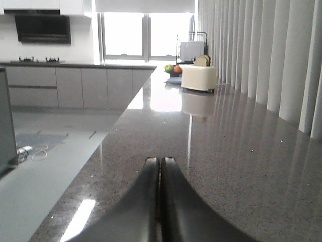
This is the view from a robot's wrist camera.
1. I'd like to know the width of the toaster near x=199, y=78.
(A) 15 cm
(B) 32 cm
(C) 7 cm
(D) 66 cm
(A)
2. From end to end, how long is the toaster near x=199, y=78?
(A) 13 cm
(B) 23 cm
(B)
